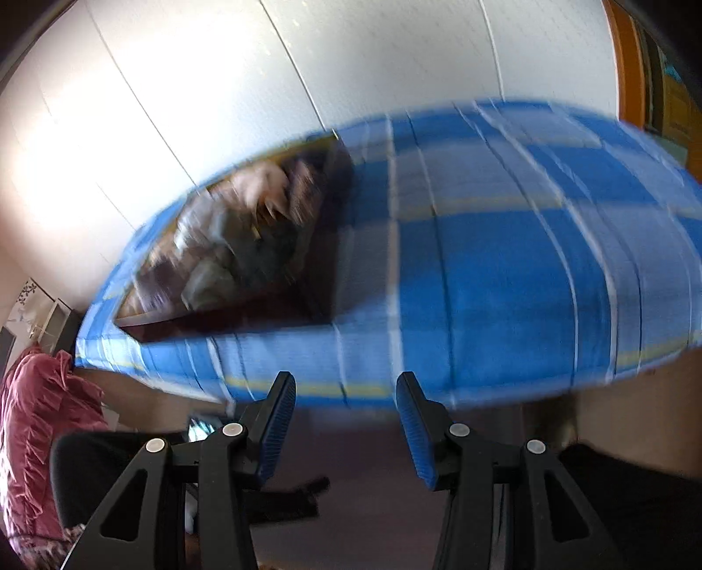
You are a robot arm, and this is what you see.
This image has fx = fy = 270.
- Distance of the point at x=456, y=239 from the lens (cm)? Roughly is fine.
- That's 21 cm.
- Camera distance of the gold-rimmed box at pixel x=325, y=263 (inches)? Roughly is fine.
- I'd estimate 8 in.
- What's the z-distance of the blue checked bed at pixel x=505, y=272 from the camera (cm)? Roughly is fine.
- Looks like 18 cm.
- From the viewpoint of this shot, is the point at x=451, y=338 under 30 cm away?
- Yes
